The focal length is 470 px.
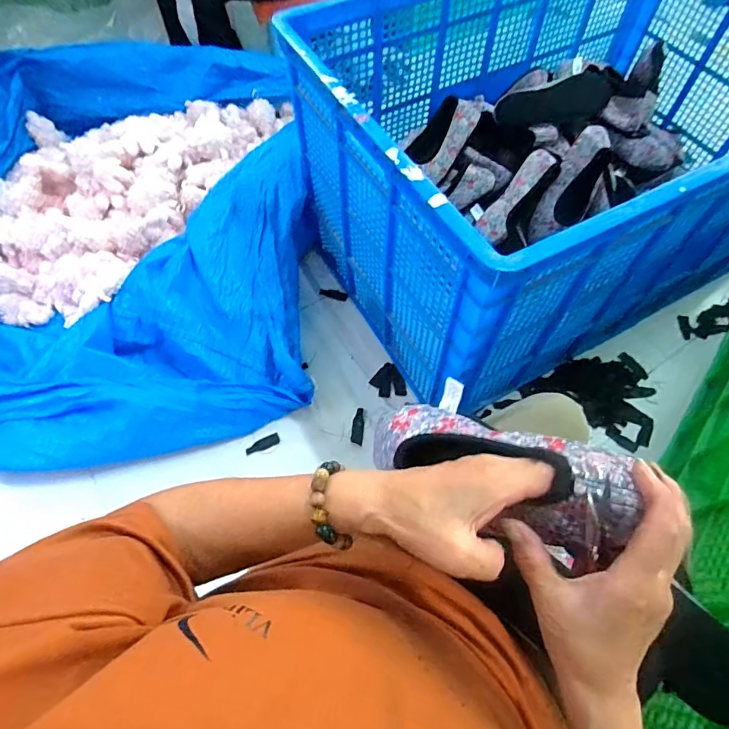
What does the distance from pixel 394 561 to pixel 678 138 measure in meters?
1.440

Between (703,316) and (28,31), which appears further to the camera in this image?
(28,31)

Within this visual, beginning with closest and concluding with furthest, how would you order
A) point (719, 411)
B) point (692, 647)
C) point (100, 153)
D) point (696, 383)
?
point (692, 647) → point (719, 411) → point (696, 383) → point (100, 153)

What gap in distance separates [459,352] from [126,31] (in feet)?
5.136

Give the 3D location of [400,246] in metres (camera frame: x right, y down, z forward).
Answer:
(0.060, -0.196, 0.776)

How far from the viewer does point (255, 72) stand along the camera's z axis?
1.394 meters

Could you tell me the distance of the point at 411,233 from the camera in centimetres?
71.9

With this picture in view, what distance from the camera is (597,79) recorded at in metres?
1.079

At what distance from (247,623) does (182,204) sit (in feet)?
3.835

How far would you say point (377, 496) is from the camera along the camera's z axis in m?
0.289

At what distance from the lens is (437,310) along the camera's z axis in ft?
2.493

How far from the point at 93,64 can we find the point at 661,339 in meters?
1.764

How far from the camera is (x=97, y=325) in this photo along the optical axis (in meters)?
1.014

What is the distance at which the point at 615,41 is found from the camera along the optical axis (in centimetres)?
131.5

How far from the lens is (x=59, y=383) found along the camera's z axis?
0.948 m

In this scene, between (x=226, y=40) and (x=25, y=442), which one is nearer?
(x=25, y=442)

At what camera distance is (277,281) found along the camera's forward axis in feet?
3.343

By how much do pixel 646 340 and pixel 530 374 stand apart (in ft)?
1.114

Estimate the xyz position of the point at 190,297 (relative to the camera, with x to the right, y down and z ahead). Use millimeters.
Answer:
(-388, -149, 1041)

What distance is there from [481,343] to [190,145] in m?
0.948

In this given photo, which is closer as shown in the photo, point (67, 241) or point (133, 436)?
point (133, 436)

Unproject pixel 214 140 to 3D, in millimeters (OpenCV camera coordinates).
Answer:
(-385, -577, 1203)

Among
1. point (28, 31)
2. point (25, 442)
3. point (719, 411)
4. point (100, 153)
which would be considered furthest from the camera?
point (28, 31)
